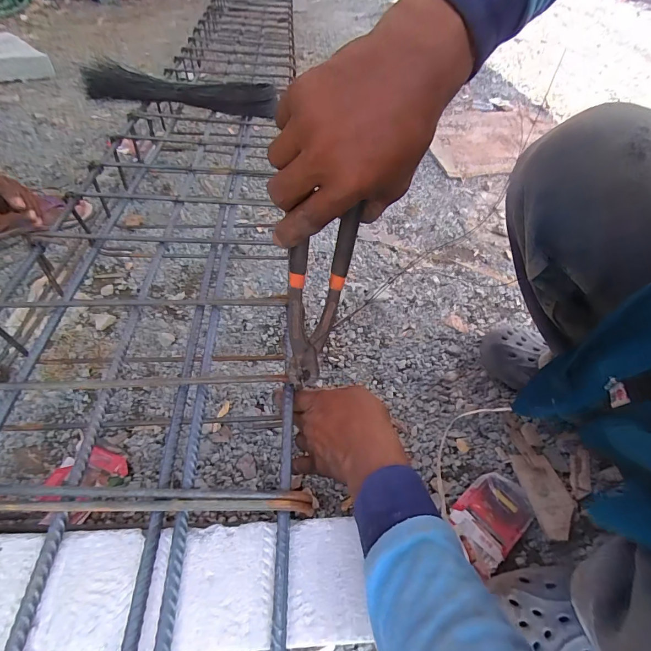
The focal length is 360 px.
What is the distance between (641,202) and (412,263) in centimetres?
49.2

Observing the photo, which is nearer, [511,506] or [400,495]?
[400,495]

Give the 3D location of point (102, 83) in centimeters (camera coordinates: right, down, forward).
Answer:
(-48.4, -52.4, 77.8)

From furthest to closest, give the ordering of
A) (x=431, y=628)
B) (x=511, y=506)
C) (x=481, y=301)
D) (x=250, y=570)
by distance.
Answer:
(x=481, y=301), (x=511, y=506), (x=250, y=570), (x=431, y=628)

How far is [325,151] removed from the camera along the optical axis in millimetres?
199

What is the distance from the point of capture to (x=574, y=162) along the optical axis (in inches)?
10.84

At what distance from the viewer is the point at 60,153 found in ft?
3.30

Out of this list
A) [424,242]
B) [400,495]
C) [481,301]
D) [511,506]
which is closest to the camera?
[400,495]

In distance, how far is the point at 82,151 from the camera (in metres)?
1.02

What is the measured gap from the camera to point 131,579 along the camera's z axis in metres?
0.25

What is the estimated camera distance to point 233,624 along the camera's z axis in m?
0.24

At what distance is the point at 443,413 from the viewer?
1.804ft

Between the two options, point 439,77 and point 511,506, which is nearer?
point 439,77

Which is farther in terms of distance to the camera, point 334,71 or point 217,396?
point 217,396

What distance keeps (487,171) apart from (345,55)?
3.096 feet

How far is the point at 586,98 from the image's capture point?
4.609 ft

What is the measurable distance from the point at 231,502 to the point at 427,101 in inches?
11.75

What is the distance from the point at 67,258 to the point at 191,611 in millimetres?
745

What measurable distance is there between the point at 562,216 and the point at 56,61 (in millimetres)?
2043

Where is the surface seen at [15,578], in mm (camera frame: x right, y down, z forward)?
(-213, 173, 246)

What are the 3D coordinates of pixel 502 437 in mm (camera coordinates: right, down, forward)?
(261, 165, 529)

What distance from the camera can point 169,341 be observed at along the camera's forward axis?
2.022 feet

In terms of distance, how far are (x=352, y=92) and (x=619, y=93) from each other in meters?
1.91
